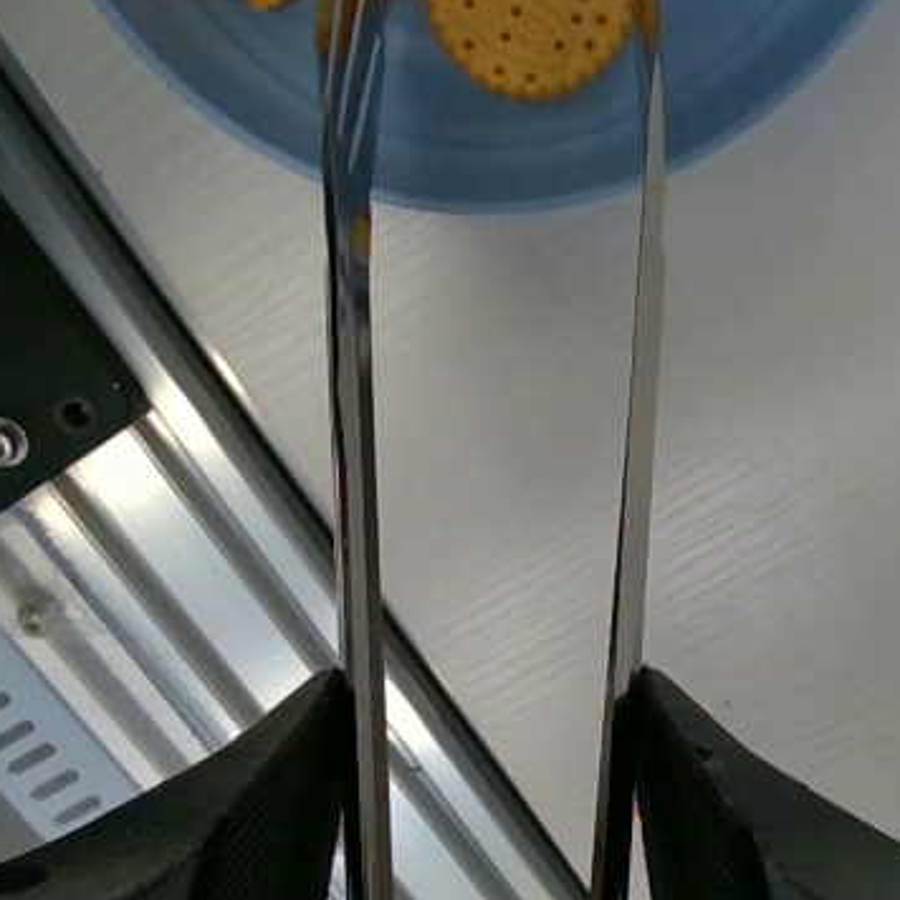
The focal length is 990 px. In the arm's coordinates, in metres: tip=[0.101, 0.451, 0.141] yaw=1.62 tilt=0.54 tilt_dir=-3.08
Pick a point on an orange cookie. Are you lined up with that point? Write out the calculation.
Orange cookie: at (529, 8)
Spot straight below the gripper: (495, 469)
Gap right in the picture: about 0.007 m
Gap up in the picture: about 0.109 m
Picture right, in the arm's axes = (cos(yaw), sin(yaw)) = (cos(1.62), sin(1.62)) = (-0.049, 0.999)
Picture up, in the arm's axes = (-sin(yaw), cos(yaw)) = (-0.999, -0.049)
Move = gap right * picture right + gap up * picture up = 0.007 * (-0.049, 0.999) + 0.109 * (-0.999, -0.049) = (-0.109, 0.002) m
Target = tip + move = (0.101, 0.451) + (-0.109, 0.002) = (-0.008, 0.453) m
Distance to move = sqrt((-0.109)^2 + 0.002^2) = 0.109 m
Lined up (within 0.02 m)? 0.109 >= 0.02, so no
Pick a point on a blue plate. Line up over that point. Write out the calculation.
Blue plate: at (759, 6)
Spot straight below the gripper: (495, 469)
Gap right in the picture: about 0.059 m
Gap up in the picture: about 0.111 m
Picture right, in the arm's axes = (cos(yaw), sin(yaw)) = (cos(1.62), sin(1.62)) = (-0.049, 0.999)
Picture up, in the arm's axes = (-sin(yaw), cos(yaw)) = (-0.999, -0.049)
Move = gap right * picture right + gap up * picture up = 0.059 * (-0.049, 0.999) + 0.111 * (-0.999, -0.049) = (-0.114, 0.054) m
Target = tip + move = (0.101, 0.451) + (-0.114, 0.054) = (-0.013, 0.505) m
Distance to move = sqrt((-0.114)^2 + 0.054^2) = 0.126 m
Lined up already (within 0.02 m)? 0.126 >= 0.02, so no
